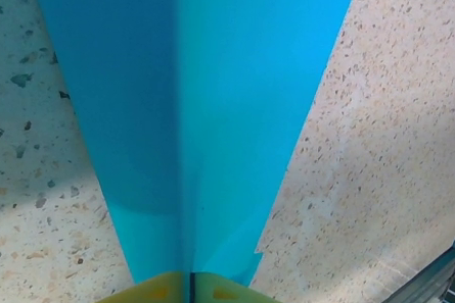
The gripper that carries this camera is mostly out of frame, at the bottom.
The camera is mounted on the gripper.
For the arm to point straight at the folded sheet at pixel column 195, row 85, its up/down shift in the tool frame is 0.032 meters up.
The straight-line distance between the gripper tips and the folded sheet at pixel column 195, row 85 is 0.065 meters.
